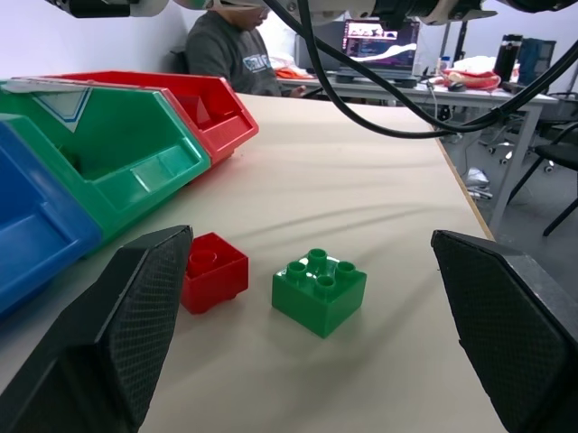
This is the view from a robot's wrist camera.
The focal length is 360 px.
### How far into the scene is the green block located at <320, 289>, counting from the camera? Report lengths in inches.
About 6.2 in.

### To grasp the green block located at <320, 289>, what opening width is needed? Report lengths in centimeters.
Roughly 4.1 cm.

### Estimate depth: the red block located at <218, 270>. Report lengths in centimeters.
The depth is 16.5 cm.

